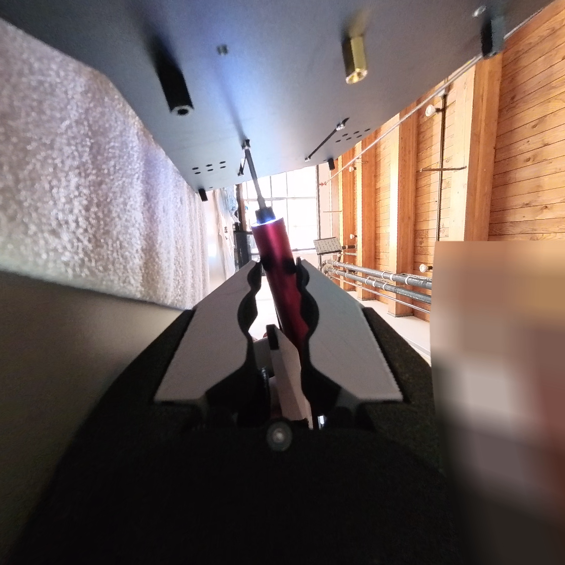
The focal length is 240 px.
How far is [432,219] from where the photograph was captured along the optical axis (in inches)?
135.67

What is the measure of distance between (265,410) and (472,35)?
207 millimetres

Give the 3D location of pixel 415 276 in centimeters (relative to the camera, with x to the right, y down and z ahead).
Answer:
(179.6, -8.2, 320.4)

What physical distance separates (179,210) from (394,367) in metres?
0.14

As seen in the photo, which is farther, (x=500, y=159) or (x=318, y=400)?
(x=500, y=159)

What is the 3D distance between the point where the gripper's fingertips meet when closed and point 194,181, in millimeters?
88

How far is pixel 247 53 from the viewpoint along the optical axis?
2.50 inches

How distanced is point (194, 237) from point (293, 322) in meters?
0.10

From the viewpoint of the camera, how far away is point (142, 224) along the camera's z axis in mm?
90

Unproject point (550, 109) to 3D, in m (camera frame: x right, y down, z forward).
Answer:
(2.331, -1.508, 2.065)

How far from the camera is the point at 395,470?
0.152ft

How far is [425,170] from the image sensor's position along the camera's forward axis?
2.88 metres

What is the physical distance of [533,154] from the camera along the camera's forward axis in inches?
87.00

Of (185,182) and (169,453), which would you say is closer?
(169,453)

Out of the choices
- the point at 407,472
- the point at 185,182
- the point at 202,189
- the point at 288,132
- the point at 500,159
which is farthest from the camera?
the point at 500,159

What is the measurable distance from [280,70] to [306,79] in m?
0.01

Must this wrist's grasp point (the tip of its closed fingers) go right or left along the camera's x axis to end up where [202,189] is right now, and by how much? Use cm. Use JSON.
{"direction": "left", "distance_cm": 6.8}

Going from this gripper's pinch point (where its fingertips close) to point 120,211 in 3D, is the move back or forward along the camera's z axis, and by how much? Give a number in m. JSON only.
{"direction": "back", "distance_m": 0.078}

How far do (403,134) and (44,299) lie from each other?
4.54 m

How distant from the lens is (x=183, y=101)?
64mm

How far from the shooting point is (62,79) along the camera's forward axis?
0.06m

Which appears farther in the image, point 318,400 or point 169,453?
point 318,400

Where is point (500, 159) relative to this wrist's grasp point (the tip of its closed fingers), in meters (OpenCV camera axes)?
(2.306, -1.288, 2.349)

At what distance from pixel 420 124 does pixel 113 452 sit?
15.253 feet

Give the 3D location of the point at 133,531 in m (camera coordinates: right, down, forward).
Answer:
(-0.025, 0.041, 0.039)

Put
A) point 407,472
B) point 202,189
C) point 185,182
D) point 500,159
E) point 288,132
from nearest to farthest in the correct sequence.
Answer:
1. point 407,472
2. point 288,132
3. point 185,182
4. point 202,189
5. point 500,159

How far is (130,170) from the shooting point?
0.08 m
